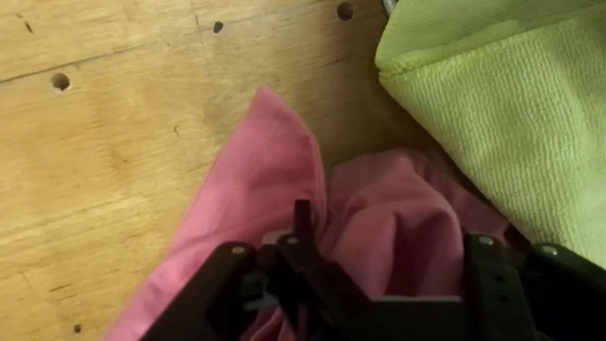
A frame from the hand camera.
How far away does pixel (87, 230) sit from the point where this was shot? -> Roughly 19.0 centimetres
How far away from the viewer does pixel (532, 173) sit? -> Roughly 13.9 centimetres
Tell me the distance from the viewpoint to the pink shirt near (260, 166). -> Roughly 17.7 centimetres
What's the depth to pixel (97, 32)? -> Roughly 18.9 centimetres
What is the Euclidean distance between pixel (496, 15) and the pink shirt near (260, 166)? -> Roughly 13.0 centimetres
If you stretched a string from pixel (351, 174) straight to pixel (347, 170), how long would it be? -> Roughly 0.5 centimetres
